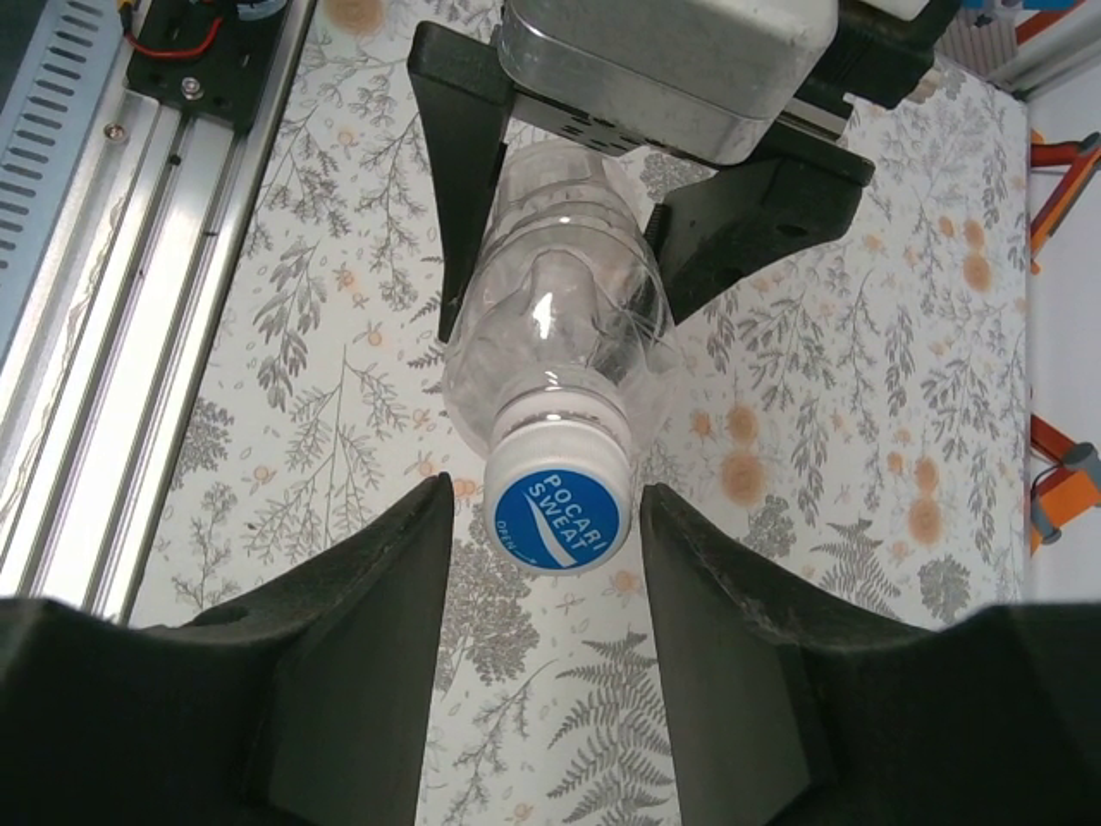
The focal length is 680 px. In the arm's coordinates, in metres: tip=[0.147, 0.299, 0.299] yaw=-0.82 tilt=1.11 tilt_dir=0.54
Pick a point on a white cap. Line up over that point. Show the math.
White cap: pixel (559, 472)
Spot straight below the gripper: (545, 497)
Gap right in the picture ≈ -0.006 m, ignoring height (the point only appears right of the landing spot because of the viewpoint)
Gap up in the picture ≈ 0.003 m
Picture right, in the arm's axes = (cos(yaw), sin(yaw)) = (cos(-0.82), sin(-0.82)) = (0.682, -0.731)
Picture up, in the arm's axes = (-sin(yaw), cos(yaw)) = (0.731, 0.682)
Move = gap right * picture right + gap up * picture up = -0.006 * (0.682, -0.731) + 0.003 * (0.731, 0.682) = (-0.002, 0.006) m
Goal = tip + move = (0.147, 0.299) + (-0.002, 0.006) = (0.145, 0.305) m
Length of the move = sqrt((-0.002)^2 + 0.006^2) = 0.006 m
Lined up before the move (within 0.02 m)? 0.006 < 0.02, so yes
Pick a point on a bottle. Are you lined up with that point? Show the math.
Bottle: pixel (563, 353)
Spot straight below the gripper: (545, 497)
Gap right in the picture ≈ 0.004 m
Gap up in the picture ≈ 0.033 m
Picture right, in the arm's axes = (cos(yaw), sin(yaw)) = (cos(-0.82), sin(-0.82)) = (0.682, -0.731)
Picture up, in the arm's axes = (-sin(yaw), cos(yaw)) = (0.731, 0.682)
Move = gap right * picture right + gap up * picture up = 0.004 * (0.682, -0.731) + 0.033 * (0.731, 0.682) = (0.027, 0.020) m
Goal = tip + move = (0.147, 0.299) + (0.027, 0.020) = (0.174, 0.319) m
Length of the move = sqrt(0.027^2 + 0.020^2) = 0.034 m
Lined up (within 0.02 m)? 0.034 >= 0.02, so no
